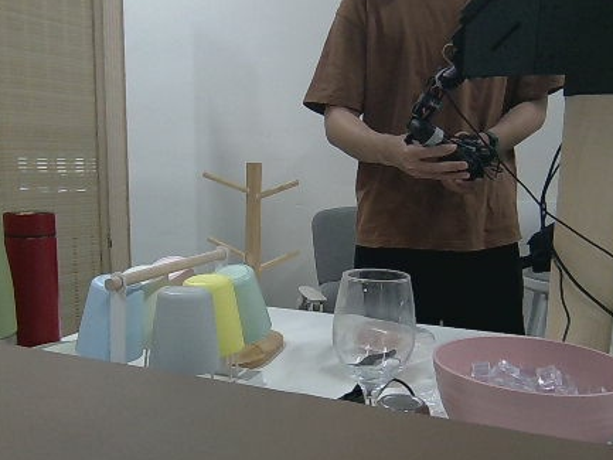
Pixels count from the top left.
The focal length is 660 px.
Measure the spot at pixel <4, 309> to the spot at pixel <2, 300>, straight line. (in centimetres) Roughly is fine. 1
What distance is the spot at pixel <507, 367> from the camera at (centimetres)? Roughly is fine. 71
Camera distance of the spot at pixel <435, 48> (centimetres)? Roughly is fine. 145
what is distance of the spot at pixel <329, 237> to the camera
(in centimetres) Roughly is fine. 217
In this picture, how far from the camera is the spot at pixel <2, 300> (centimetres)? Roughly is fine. 75
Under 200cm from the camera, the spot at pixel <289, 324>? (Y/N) Y
